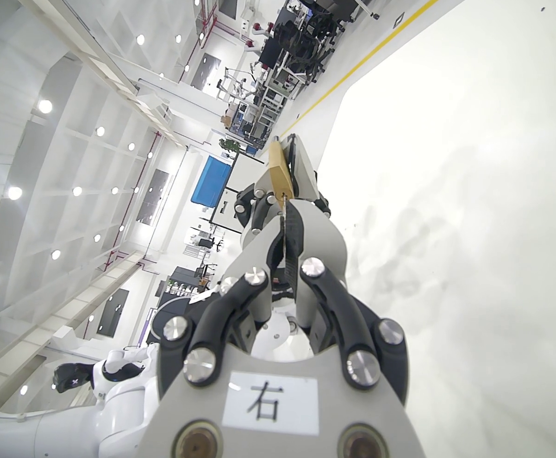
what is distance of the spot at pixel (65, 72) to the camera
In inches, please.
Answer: 111
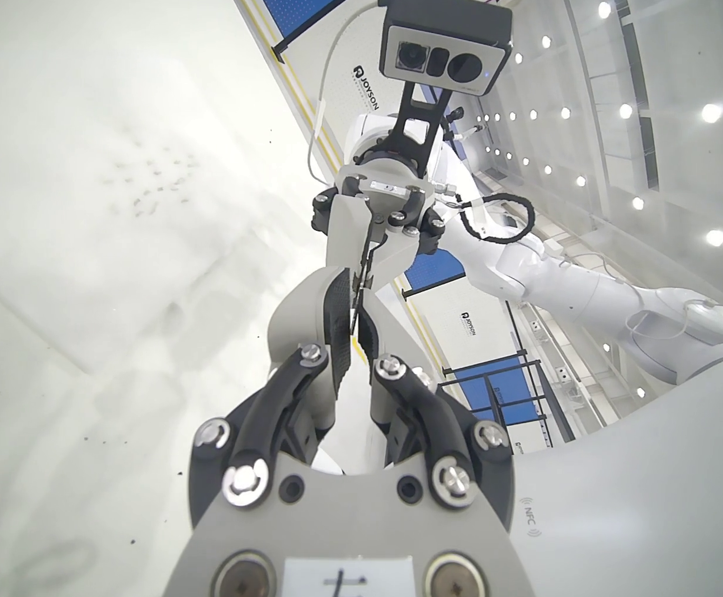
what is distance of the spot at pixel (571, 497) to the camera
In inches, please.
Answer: 11
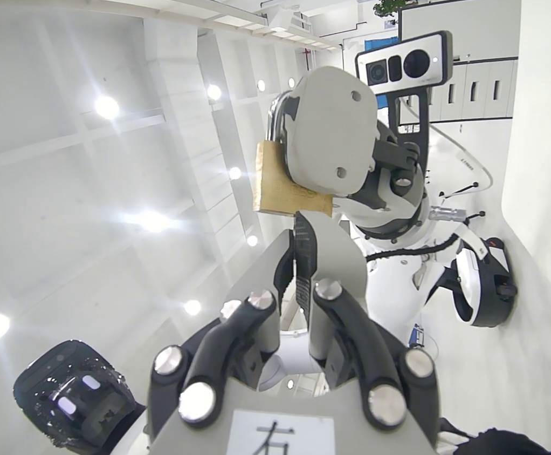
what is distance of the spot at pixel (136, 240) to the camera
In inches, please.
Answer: 138
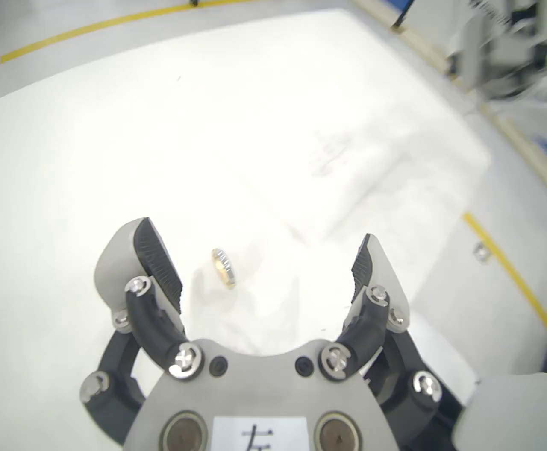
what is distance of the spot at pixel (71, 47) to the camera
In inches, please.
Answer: 44
